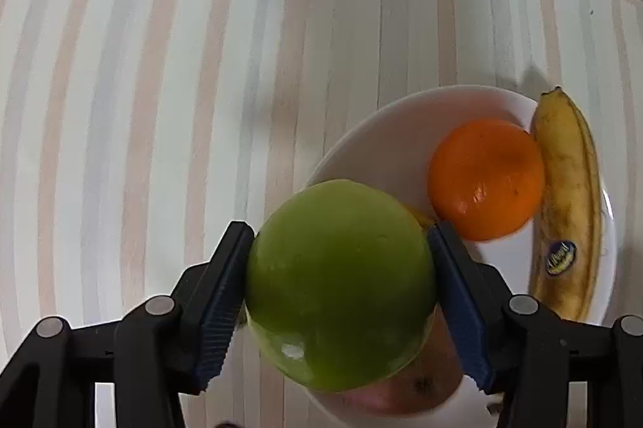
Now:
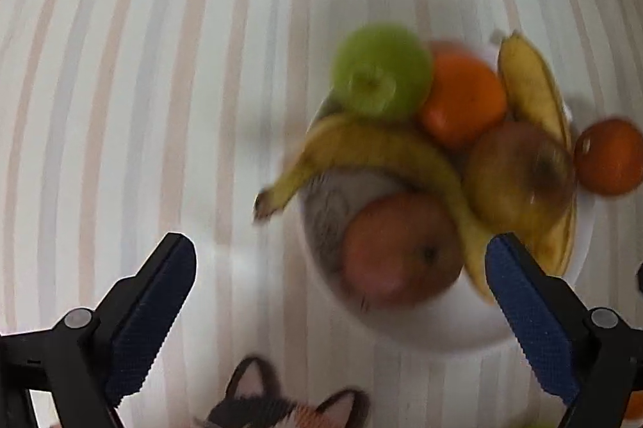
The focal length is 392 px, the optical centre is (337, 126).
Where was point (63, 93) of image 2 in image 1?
[11, 117]
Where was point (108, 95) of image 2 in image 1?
[59, 125]
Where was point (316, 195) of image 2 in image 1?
hidden
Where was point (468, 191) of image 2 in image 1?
hidden
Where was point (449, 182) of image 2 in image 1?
hidden
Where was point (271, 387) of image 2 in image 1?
out of view
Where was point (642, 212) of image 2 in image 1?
out of view
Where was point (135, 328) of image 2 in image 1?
on the gripper
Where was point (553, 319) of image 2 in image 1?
on the gripper
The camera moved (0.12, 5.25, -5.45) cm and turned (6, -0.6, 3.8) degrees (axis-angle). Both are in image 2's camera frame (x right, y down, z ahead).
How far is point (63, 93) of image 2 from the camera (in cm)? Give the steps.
Match in image 1: (11, 117)
Lens distortion: too large to triangulate
Depth by eye ≈ 24.1 cm
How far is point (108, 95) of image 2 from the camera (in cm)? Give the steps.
Match in image 1: (59, 125)
Lens distortion: too large to triangulate
Depth by eye ≈ 24.5 cm
